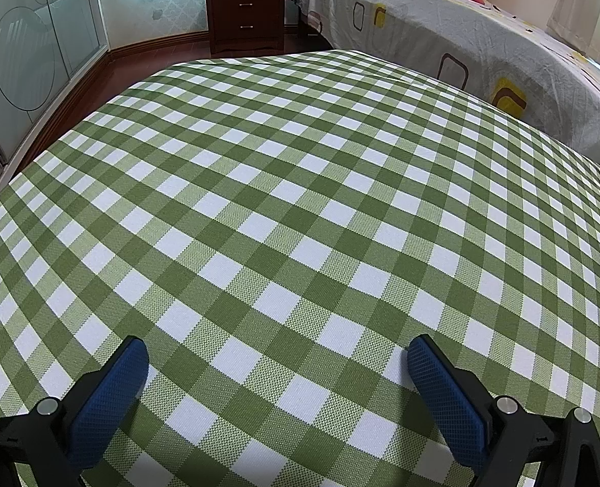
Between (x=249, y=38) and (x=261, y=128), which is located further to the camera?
(x=249, y=38)

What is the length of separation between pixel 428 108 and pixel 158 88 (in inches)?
9.36

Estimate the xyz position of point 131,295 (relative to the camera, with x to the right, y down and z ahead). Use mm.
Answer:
(-73, 22, 120)

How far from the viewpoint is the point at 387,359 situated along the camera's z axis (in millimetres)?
112

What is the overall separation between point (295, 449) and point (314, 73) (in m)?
0.289

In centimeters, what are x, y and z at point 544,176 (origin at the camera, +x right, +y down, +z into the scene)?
(20.8, -5.8, 20.2)

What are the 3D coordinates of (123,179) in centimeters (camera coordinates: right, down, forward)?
(-10.5, -3.9, 16.4)

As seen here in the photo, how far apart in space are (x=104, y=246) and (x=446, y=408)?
16.0 centimetres

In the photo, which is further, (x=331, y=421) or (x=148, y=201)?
(x=148, y=201)

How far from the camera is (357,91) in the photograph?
0.246m

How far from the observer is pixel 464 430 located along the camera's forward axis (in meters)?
0.066

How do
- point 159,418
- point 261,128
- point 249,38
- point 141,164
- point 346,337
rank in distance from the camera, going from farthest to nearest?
point 249,38
point 261,128
point 141,164
point 346,337
point 159,418

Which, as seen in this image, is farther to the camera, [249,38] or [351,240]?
[249,38]

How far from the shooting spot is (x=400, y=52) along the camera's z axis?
72.5 cm

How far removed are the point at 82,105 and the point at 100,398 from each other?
1783 millimetres

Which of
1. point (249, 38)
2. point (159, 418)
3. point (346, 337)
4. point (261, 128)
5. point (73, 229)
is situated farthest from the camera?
point (249, 38)

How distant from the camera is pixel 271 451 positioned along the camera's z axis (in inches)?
3.50

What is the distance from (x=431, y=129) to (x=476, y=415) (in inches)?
8.28

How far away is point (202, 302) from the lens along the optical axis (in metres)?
0.122

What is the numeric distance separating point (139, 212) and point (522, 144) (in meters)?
0.307

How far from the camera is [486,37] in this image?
1.430ft

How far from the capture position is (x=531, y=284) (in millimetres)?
137

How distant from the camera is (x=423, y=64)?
650mm
